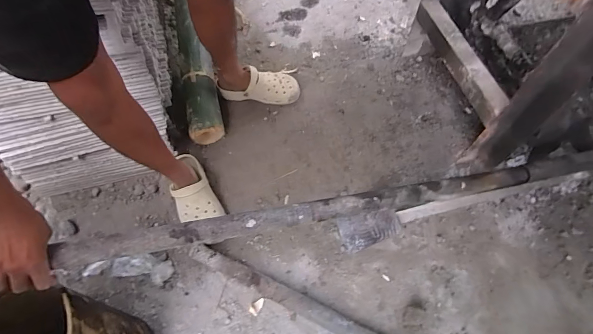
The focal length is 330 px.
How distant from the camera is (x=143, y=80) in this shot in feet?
2.491

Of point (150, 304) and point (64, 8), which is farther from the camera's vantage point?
point (150, 304)

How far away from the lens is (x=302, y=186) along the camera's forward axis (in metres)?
0.924

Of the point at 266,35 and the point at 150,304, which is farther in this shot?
the point at 266,35

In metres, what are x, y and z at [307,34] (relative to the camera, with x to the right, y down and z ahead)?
(0.043, -0.498, 1.226)

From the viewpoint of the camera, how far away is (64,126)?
30.73 inches

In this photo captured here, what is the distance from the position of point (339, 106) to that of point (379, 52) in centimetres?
29.3

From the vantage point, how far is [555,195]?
0.915m

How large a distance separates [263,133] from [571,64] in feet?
2.397

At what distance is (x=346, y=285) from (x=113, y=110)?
629mm

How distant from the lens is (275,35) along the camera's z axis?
1.225 m

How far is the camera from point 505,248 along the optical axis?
33.41 inches

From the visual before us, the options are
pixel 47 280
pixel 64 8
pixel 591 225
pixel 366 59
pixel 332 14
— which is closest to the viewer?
pixel 64 8

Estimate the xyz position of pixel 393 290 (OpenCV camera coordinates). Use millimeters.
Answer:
(238, 302, 799)

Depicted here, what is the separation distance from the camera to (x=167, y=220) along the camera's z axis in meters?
0.873

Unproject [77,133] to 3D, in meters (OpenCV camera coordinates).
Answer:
(-0.534, -0.081, 0.798)

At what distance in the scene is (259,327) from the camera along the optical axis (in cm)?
75.2

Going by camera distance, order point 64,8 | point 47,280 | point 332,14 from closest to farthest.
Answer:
point 64,8 → point 47,280 → point 332,14

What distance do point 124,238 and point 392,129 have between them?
0.783 meters

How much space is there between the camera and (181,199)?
83.6 cm

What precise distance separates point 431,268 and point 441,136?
1.271 ft

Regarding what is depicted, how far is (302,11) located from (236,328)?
112.3cm
